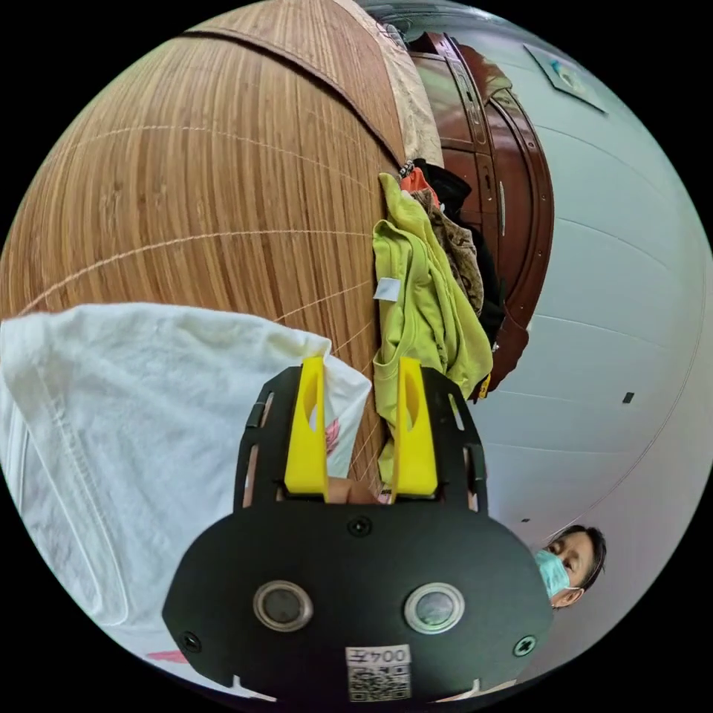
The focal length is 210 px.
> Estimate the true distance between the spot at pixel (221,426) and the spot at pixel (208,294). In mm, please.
Approximately 81mm.
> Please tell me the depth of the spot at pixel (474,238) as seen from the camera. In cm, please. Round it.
Approximately 45cm.
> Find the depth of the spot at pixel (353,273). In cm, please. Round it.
Approximately 26cm.
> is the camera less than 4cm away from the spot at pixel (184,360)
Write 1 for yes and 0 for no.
0
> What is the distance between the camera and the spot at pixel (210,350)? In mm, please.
Approximately 103mm.
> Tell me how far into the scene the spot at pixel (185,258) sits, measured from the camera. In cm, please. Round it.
Approximately 8cm.
